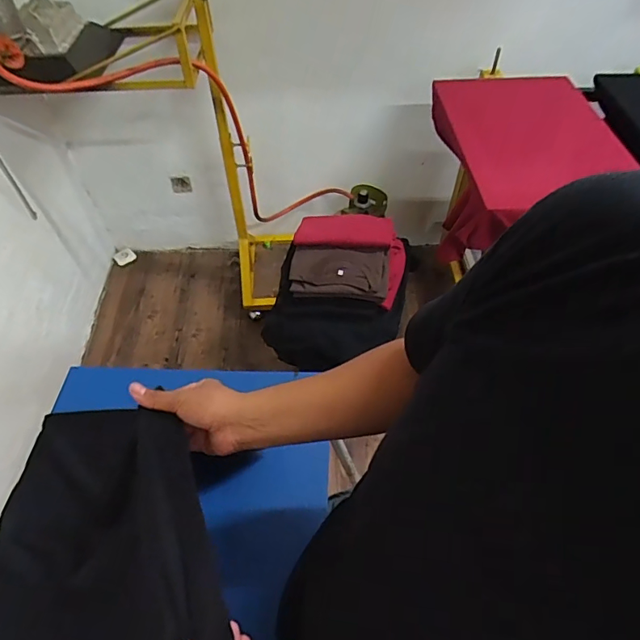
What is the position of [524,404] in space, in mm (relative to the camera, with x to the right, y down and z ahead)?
(147, 61, 343)

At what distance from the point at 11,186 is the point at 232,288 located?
2.737ft

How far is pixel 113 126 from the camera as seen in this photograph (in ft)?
5.63

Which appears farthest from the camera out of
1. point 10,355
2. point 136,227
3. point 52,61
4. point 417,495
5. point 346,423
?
point 136,227

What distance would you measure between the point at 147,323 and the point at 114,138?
70.2 centimetres

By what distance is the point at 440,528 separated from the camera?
1.272 ft

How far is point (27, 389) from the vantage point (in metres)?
1.38

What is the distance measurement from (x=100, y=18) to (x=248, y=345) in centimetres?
113.3

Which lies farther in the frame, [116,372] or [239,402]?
[116,372]

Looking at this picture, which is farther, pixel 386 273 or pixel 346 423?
pixel 386 273

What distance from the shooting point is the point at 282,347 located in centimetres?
129.9

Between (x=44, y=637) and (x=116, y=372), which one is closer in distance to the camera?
(x=44, y=637)

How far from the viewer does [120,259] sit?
2125 millimetres

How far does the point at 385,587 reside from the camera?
1.249 feet

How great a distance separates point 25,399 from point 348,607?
131.6 cm

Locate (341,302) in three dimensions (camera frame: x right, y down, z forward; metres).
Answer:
(0.056, -0.045, 1.244)

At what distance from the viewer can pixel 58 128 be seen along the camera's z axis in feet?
5.49

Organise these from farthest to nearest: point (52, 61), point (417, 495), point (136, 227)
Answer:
point (136, 227), point (52, 61), point (417, 495)

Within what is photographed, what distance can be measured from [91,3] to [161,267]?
3.488 ft

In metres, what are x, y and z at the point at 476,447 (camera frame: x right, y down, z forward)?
(0.124, 0.101, 0.379)

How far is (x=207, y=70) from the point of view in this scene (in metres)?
1.26

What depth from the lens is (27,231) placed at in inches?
57.69

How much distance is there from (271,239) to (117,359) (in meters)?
0.78
